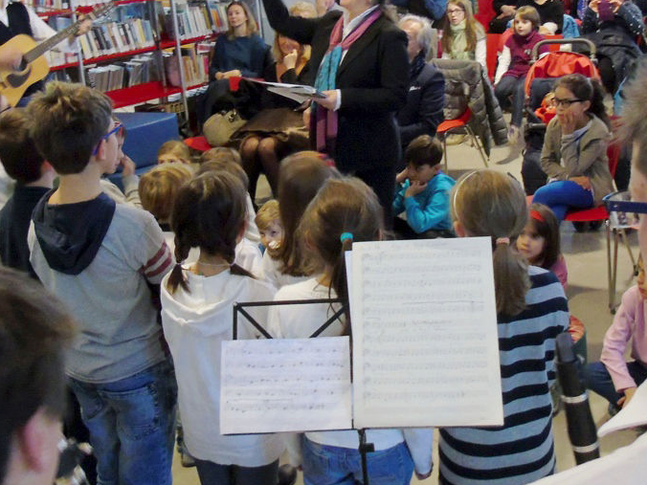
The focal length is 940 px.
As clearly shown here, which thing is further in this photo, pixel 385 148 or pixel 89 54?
pixel 89 54

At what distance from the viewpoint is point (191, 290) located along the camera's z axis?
2.31 meters

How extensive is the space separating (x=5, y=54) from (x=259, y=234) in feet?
8.53

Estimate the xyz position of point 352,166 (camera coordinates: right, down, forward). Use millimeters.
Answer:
(126, -325, 4019)

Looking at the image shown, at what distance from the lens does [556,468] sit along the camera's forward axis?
284cm

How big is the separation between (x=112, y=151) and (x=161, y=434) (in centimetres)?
78

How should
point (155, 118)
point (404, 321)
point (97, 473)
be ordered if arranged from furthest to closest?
point (155, 118) → point (97, 473) → point (404, 321)

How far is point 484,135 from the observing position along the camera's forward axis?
6487mm

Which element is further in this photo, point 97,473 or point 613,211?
point 97,473

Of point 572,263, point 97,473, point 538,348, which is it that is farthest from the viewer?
point 572,263

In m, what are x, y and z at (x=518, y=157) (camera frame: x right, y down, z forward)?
(1.48, -0.65, 7.05)

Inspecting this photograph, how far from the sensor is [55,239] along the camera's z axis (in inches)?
93.3

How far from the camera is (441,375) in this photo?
1.71 metres

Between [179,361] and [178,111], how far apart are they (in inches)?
225

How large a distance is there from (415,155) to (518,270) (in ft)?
7.60

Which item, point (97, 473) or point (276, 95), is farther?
point (276, 95)

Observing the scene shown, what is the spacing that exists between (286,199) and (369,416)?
1.21 m

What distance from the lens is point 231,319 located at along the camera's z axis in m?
2.27

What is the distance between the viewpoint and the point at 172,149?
4.15 meters

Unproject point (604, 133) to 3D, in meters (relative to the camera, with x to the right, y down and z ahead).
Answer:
(1.34, -0.52, 4.40)

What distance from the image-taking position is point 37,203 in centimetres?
263

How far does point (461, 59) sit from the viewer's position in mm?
7064

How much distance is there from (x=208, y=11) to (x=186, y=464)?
547 cm
